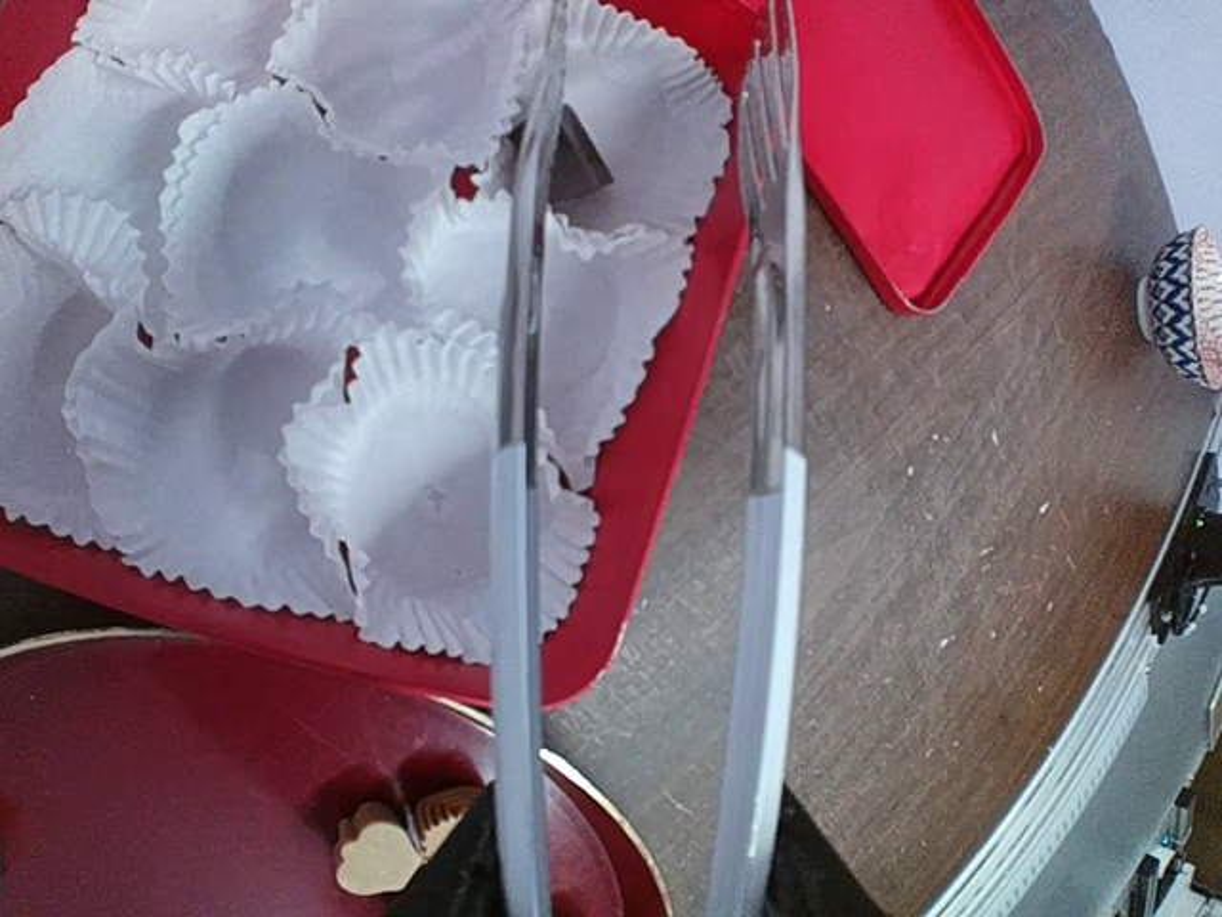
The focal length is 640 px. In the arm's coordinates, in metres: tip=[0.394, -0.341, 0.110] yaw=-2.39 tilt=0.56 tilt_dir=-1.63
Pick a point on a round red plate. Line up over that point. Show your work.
Round red plate: pixel (180, 774)
Going straight down, the gripper lands at: (551, 712)
Gap right in the picture ≈ -0.101 m
Gap up in the picture ≈ -0.036 m
Picture right, in the arm's axes = (cos(yaw), sin(yaw)) = (cos(-2.39), sin(-2.39)) = (-0.731, -0.683)
Picture up, in the arm's axes = (-sin(yaw), cos(yaw)) = (0.683, -0.731)
Move = gap right × picture right + gap up × picture up = -0.101 × (-0.731, -0.683) + (-0.036) × (0.683, -0.731) = (0.049, 0.095) m
Target = tip + move = (0.394, -0.341) + (0.049, 0.095) = (0.443, -0.246) m
Distance to move = √(0.049² + 0.095²) = 0.107 m
Lined up before moving (within 0.02 m)? 0.107 ≥ 0.02, so no
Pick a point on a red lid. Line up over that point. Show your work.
Red lid: pixel (923, 134)
Going straight down, the gripper lands at: (551, 712)
Gap right in the picture ≈ 0.186 m
Gap up in the picture ≈ 0.200 m
Picture right, in the arm's axes = (cos(yaw), sin(yaw)) = (cos(-2.39), sin(-2.39)) = (-0.731, -0.683)
Picture up, in the arm's axes = (-sin(yaw), cos(yaw)) = (0.683, -0.731)
Move = gap right × picture right + gap up × picture up = 0.186 × (-0.731, -0.683) + 0.200 × (0.683, -0.731) = (0.001, -0.273) m
Target = tip + move = (0.394, -0.341) + (0.001, -0.273) = (0.395, -0.614) m
Distance to move = √(0.001² + (-0.273)²) = 0.273 m
Lined up before moving (within 0.02 m)? 0.273 ≥ 0.02, so no
